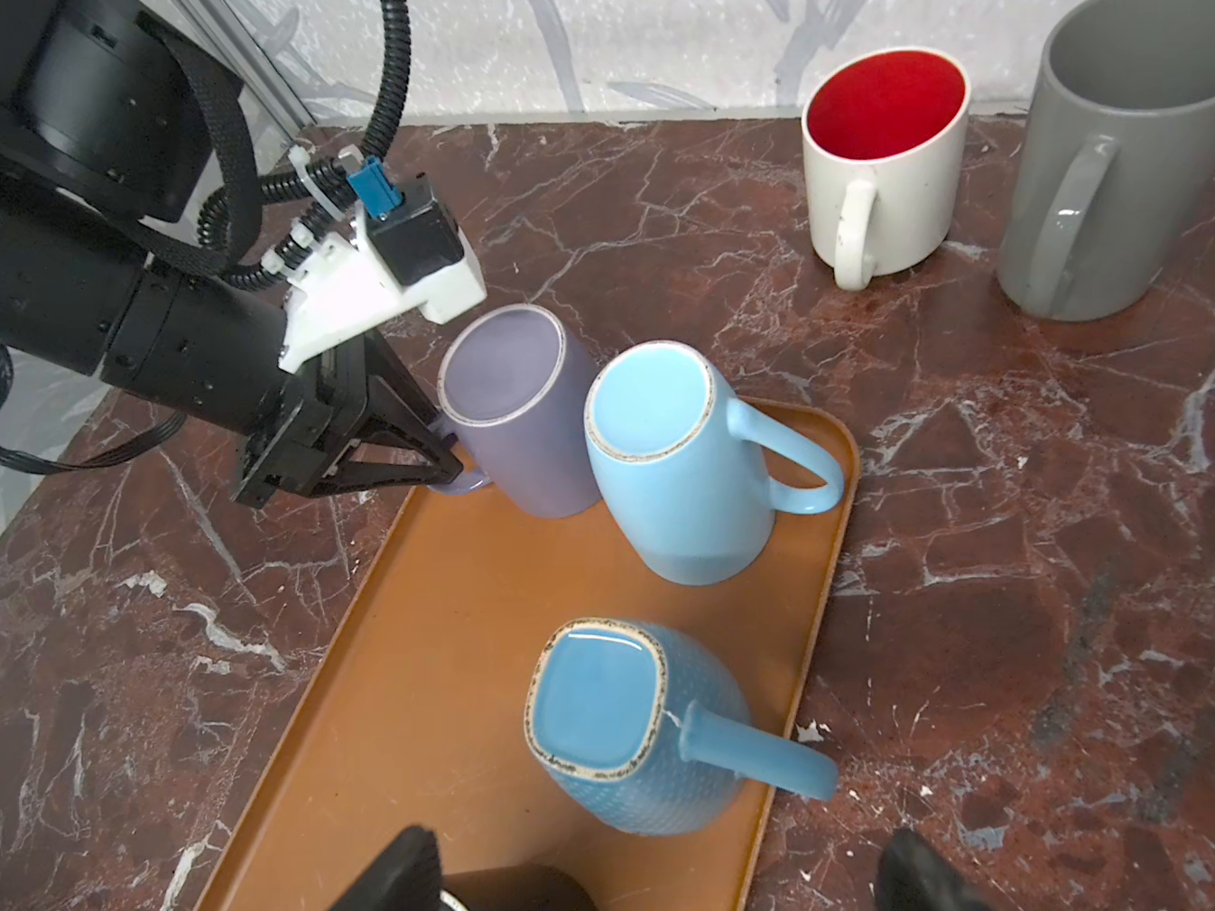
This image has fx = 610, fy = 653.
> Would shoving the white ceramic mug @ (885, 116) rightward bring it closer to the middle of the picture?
no
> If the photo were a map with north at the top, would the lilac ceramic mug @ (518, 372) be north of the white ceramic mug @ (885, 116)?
no
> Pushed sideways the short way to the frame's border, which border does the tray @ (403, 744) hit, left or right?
left
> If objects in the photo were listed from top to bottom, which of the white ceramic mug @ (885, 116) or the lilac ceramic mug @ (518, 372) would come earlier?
the white ceramic mug
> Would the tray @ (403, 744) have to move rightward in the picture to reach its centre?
yes
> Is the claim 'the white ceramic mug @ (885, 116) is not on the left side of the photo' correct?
yes
